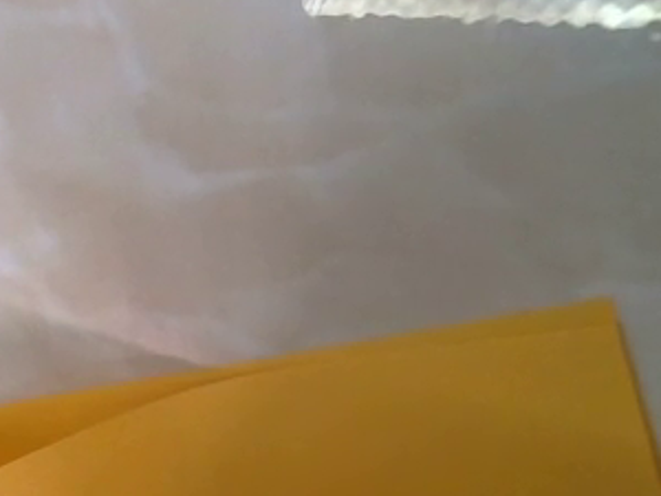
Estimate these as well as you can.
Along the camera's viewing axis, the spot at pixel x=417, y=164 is 6.5 centimetres out.
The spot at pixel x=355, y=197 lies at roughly 6.9 centimetres from the camera.
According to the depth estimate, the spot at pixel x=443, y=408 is 6.9 centimetres from the camera.
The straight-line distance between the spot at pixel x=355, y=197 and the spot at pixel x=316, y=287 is 0.9 centimetres.
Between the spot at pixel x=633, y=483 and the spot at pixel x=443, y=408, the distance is 1.4 centimetres.
